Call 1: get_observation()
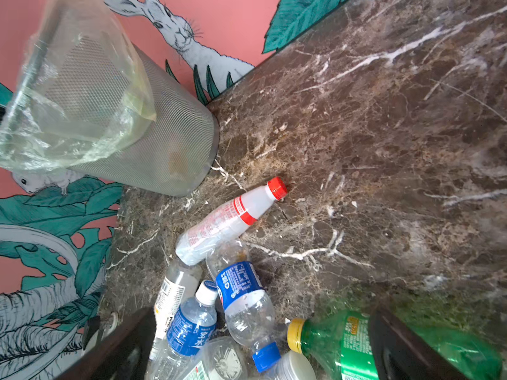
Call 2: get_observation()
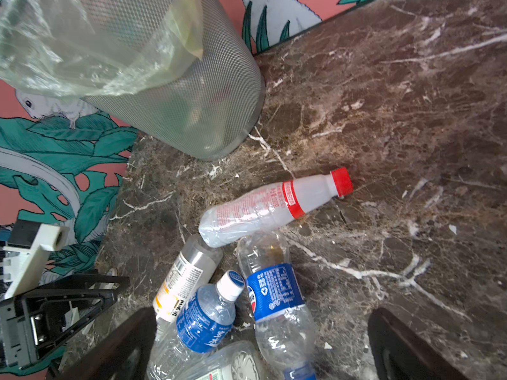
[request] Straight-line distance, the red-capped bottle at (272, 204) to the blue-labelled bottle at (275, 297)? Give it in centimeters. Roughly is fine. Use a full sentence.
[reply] The segment joining the red-capped bottle at (272, 204) and the blue-labelled bottle at (275, 297) has a length of 10 cm.
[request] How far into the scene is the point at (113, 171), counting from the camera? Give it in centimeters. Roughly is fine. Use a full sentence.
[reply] In camera coordinates, the point at (113, 171) has a depth of 69 cm.
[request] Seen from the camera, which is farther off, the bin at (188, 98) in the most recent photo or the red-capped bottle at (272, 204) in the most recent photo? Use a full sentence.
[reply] Ranking the bin at (188, 98) in the most recent photo and the red-capped bottle at (272, 204) in the most recent photo by depth, the farther comes out as the bin.
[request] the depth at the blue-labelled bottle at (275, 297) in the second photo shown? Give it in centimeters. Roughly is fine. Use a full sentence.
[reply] The picture puts the blue-labelled bottle at (275, 297) in the second photo shown at a depth of 21 cm.
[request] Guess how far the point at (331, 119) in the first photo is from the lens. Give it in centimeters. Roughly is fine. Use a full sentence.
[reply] The distance between the lens and the point at (331, 119) in the first photo is 32 cm.
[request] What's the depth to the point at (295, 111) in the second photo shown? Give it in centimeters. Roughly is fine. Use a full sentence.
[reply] Along the camera's viewing axis, the point at (295, 111) in the second photo shown is 35 cm out.
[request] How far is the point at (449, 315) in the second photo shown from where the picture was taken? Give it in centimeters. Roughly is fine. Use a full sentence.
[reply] The distance between the lens and the point at (449, 315) in the second photo shown is 18 cm.
